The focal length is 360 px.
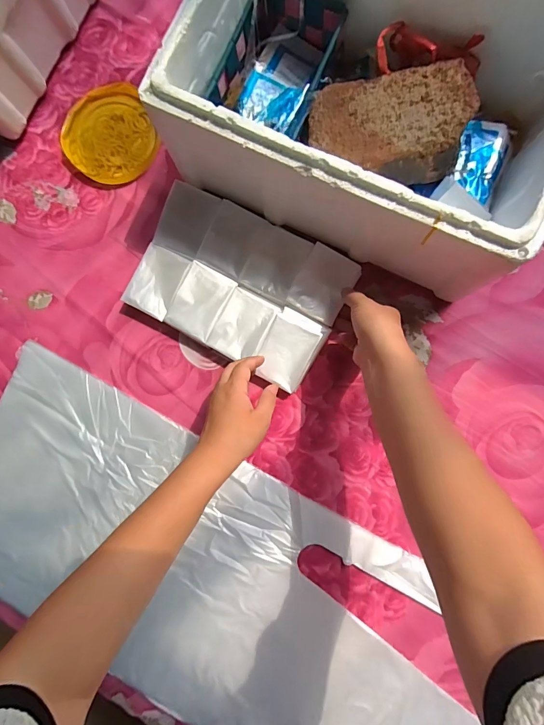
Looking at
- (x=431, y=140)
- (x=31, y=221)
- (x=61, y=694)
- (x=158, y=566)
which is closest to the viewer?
(x=61, y=694)

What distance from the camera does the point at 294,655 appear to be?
0.436 meters

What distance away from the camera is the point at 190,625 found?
453 millimetres

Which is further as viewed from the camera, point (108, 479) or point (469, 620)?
point (108, 479)

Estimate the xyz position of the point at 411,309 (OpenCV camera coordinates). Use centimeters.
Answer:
(17.9, -6.8, 46.1)

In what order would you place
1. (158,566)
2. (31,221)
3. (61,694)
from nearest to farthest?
(61,694)
(158,566)
(31,221)

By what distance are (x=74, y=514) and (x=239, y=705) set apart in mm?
309

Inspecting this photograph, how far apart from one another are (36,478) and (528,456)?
2.046ft

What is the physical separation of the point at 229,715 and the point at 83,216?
0.664 meters

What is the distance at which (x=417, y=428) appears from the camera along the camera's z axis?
29.0 cm

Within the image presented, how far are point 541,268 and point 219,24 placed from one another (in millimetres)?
458

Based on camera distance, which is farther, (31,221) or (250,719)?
(31,221)

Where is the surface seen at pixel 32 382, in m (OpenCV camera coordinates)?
(-0.323, 0.026, 0.484)

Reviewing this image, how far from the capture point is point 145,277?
463mm

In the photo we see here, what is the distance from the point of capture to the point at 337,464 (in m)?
0.453

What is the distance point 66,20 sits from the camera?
475 millimetres

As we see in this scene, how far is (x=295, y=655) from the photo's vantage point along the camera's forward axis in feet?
1.430

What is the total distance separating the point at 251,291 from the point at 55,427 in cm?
31.8

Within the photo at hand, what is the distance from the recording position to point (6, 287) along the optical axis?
1.631 ft

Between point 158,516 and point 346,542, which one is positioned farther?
point 346,542

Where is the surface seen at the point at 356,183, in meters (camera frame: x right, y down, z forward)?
(0.075, -0.160, 0.321)

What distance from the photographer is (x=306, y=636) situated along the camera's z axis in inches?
17.26

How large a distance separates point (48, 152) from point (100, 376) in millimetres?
321
